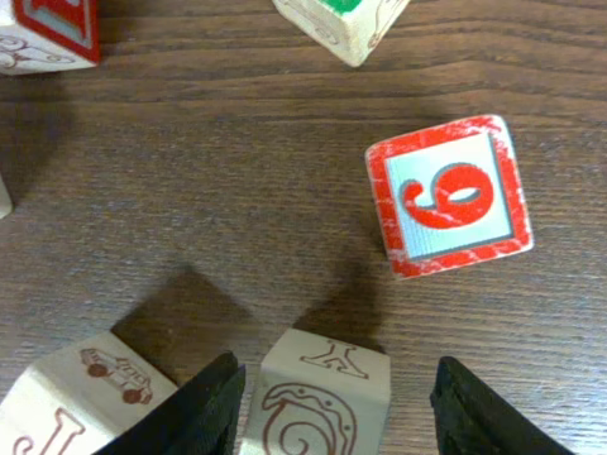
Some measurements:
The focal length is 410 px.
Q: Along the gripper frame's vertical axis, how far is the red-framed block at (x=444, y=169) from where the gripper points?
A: Up: 0.046 m
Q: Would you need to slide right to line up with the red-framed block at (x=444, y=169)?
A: Yes
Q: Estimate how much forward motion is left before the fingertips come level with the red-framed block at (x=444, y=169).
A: 1 centimetre
